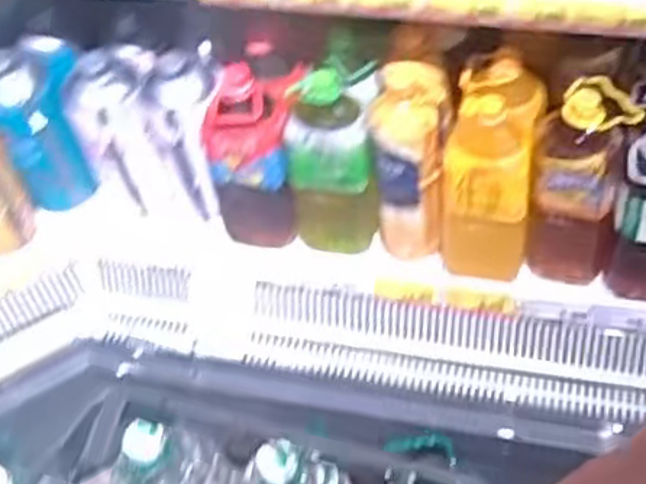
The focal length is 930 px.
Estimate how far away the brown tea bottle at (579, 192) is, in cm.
114.3
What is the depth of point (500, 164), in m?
1.123
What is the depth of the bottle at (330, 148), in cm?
121.9
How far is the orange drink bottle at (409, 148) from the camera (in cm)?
120.2
